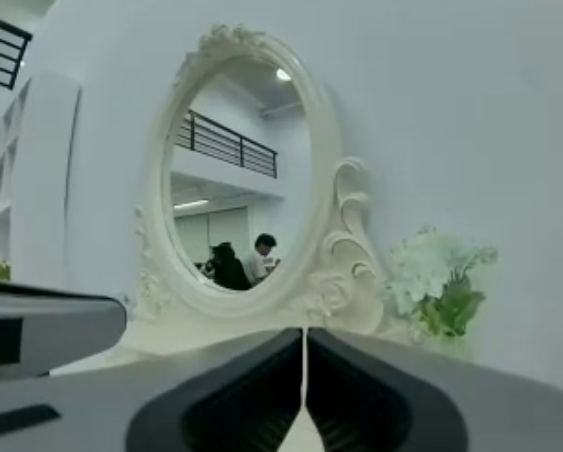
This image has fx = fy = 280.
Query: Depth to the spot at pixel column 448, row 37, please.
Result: About 16.2 in
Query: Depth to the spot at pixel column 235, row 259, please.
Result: About 25.1 in
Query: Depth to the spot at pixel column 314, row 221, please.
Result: About 18.9 in
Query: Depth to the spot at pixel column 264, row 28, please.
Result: About 23.9 in
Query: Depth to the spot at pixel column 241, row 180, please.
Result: About 25.4 in
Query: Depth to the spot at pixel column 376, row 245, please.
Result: About 18.7 in
